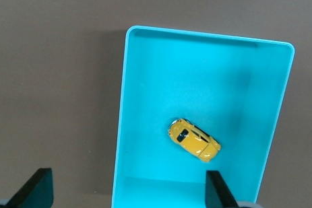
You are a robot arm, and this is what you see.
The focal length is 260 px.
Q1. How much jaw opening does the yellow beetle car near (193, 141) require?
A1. 1.8 inches

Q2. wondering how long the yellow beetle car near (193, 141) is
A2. 4.0 inches

